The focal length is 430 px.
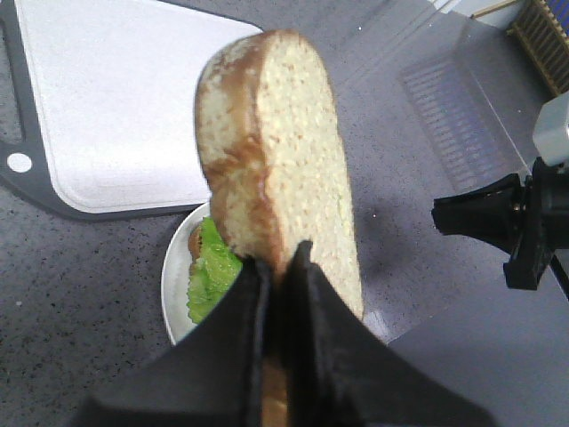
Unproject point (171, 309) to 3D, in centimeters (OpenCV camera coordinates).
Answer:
(-8.6, 8.7, 33.2)

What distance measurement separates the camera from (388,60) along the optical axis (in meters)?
0.788

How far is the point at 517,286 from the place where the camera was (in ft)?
0.961

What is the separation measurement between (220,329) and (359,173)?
51.0cm

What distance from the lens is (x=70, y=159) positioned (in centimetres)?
34.0

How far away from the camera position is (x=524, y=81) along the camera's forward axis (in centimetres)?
128.9

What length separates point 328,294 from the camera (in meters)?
0.100

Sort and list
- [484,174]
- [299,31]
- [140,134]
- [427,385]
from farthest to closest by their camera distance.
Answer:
[484,174], [299,31], [140,134], [427,385]

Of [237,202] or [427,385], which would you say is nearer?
[427,385]

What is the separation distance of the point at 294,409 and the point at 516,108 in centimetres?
121.3

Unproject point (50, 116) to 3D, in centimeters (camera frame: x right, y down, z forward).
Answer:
(-18.4, -6.0, 34.5)

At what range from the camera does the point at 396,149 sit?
0.664 m

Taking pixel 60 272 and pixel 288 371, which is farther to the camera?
pixel 60 272

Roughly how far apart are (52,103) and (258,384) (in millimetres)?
349

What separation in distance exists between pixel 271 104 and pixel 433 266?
52.5 cm

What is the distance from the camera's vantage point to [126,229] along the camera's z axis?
34.9cm

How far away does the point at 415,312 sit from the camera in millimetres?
520

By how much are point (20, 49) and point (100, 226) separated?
15.9 centimetres

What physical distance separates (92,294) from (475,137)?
783 mm

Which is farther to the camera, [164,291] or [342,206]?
[164,291]

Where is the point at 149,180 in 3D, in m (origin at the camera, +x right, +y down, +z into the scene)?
(-0.116, -0.012, 0.374)

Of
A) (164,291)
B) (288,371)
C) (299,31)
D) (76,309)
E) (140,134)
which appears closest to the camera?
(288,371)

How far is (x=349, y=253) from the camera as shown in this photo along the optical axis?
171 mm
